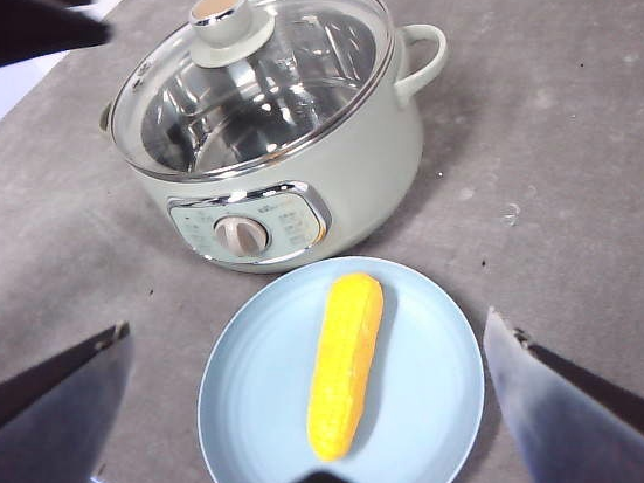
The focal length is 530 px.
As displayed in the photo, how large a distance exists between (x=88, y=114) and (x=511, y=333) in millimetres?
750

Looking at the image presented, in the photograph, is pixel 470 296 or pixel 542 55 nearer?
pixel 470 296

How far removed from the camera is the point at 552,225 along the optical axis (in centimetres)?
40.7

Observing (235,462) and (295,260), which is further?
(295,260)

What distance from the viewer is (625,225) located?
38.8cm

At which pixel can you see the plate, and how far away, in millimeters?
(421, 387), 358 millimeters

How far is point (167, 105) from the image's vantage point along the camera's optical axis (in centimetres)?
47.2

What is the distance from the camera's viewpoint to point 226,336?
411 millimetres

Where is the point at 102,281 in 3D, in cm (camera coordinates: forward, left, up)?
(52.5, 21.9, -4.0)

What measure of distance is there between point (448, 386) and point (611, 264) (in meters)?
0.14

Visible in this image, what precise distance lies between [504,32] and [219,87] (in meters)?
0.31

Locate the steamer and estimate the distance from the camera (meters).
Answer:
(362, 166), 0.381 meters

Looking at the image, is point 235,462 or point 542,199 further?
point 542,199

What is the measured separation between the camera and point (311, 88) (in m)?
0.53

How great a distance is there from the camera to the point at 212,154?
0.51m

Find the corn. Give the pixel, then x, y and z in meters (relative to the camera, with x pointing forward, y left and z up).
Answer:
(347,358), at (0.353, -0.017, -0.078)

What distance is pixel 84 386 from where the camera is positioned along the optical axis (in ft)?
0.34

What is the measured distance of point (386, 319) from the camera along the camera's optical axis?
0.40 meters

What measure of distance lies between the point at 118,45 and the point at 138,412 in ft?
2.13

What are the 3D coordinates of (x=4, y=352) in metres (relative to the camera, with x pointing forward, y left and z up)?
(0.506, 0.305, -0.107)
